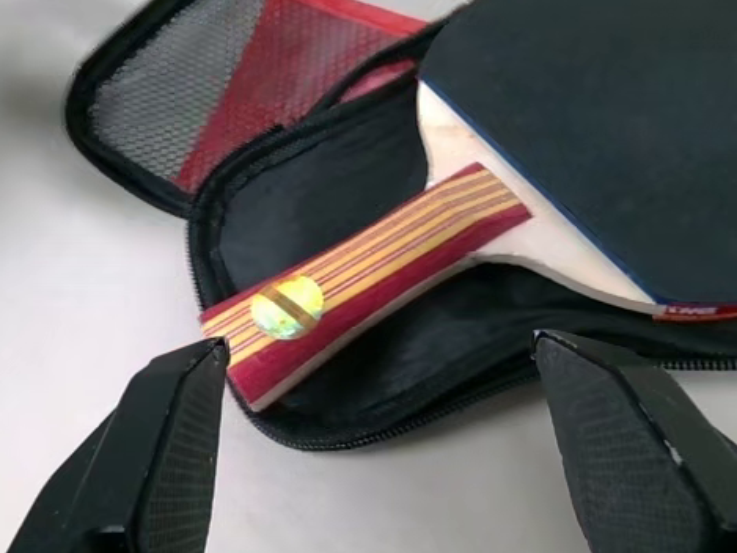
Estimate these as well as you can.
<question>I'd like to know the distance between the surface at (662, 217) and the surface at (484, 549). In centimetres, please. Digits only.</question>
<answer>10.4</answer>
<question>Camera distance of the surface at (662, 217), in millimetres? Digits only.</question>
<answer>180</answer>
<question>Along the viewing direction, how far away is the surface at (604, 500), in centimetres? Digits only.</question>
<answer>8.3</answer>
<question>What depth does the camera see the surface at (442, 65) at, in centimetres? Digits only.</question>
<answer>22.0</answer>
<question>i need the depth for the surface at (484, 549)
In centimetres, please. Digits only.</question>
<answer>16.5</answer>
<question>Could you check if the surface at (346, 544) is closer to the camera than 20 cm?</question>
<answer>yes</answer>
